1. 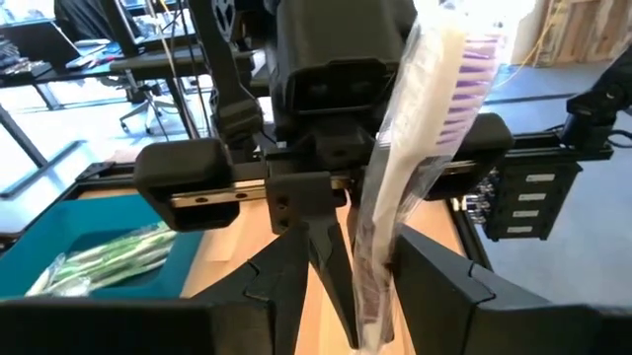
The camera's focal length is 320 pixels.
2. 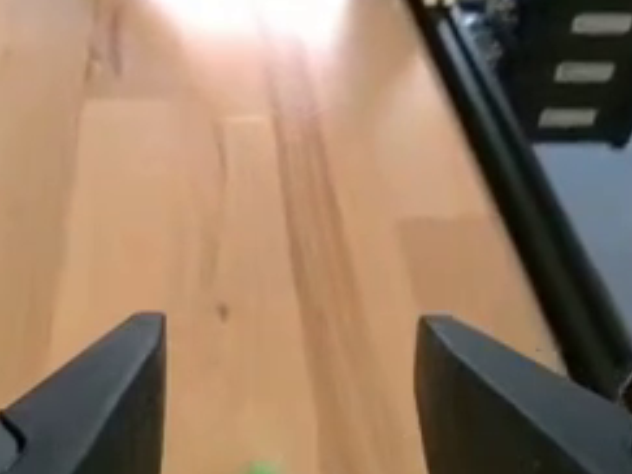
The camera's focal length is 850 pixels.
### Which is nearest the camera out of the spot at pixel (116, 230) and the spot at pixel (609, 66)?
The spot at pixel (116, 230)

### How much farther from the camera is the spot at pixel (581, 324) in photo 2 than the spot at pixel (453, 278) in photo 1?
0.273 meters

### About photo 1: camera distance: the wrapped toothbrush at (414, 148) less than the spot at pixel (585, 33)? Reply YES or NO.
YES

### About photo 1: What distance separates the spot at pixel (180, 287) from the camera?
Roughly 0.439 meters

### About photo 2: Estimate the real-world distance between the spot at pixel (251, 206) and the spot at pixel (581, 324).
Roughly 0.142 meters

